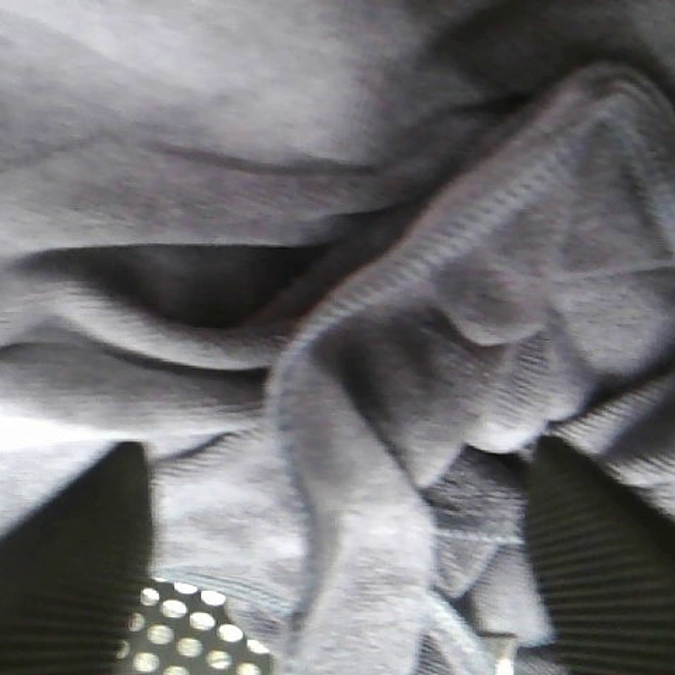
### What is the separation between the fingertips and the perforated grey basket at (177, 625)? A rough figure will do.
~5 inches

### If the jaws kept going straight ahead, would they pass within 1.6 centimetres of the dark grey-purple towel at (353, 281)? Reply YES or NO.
NO

